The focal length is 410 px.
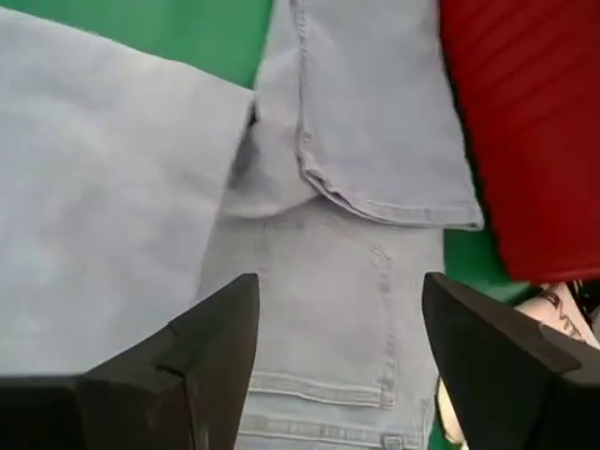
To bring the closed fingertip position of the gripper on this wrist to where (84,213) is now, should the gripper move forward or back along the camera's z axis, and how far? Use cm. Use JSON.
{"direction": "forward", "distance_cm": 13.4}

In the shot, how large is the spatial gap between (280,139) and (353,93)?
0.12 m

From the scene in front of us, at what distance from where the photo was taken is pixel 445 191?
1.349 feet

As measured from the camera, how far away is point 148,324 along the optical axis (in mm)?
247

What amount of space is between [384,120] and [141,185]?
0.854 ft

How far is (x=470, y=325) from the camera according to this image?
3.31 inches

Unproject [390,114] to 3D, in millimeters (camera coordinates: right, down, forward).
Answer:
(96, -117, 428)

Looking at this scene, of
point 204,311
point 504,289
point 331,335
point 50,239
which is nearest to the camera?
point 204,311

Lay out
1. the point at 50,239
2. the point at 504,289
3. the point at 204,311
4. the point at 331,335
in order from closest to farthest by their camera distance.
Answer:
the point at 204,311 < the point at 50,239 < the point at 331,335 < the point at 504,289

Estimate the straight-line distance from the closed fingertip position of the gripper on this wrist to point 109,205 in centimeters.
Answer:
19.4

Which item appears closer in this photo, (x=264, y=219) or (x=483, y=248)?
(x=264, y=219)

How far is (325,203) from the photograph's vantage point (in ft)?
1.22

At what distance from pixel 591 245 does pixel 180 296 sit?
1.217 ft

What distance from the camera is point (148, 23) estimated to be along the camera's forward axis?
0.36 metres

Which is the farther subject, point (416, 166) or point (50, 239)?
point (416, 166)

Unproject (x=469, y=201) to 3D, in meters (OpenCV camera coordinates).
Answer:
(0.173, -0.024, 0.411)

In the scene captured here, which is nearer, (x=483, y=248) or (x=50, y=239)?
(x=50, y=239)

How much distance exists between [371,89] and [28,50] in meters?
0.31

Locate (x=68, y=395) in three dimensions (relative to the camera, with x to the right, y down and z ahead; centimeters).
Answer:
(-2.0, 1.5, 3.5)

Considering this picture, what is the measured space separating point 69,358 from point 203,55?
0.28 meters

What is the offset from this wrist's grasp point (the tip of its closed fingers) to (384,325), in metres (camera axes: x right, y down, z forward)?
(0.063, 0.071, 0.251)

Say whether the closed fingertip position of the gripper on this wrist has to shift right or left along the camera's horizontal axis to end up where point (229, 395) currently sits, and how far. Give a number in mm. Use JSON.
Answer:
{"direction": "left", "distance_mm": 26}

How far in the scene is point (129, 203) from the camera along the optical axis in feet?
0.84

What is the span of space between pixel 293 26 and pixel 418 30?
0.17m

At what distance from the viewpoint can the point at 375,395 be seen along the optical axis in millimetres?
337

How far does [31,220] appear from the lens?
0.755 feet

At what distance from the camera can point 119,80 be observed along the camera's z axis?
0.897 ft
